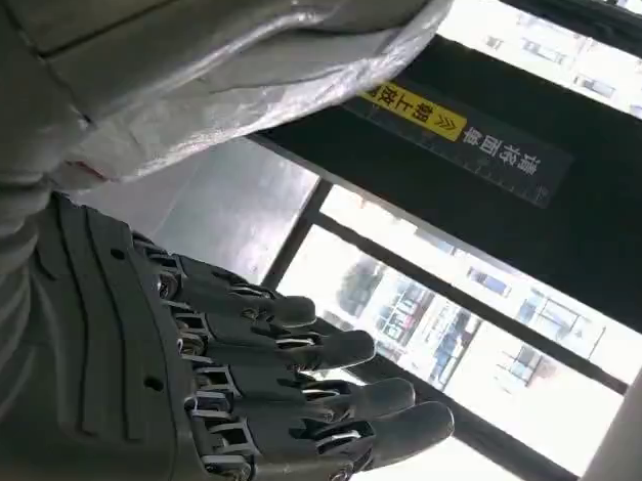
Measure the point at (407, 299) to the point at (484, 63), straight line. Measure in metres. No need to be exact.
2.47

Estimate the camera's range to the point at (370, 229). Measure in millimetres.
2867

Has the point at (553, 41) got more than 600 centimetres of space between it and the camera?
Nope

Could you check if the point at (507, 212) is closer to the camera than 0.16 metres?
Nope

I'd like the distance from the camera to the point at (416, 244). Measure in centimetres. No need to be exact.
279

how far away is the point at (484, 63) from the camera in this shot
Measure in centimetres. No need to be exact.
37

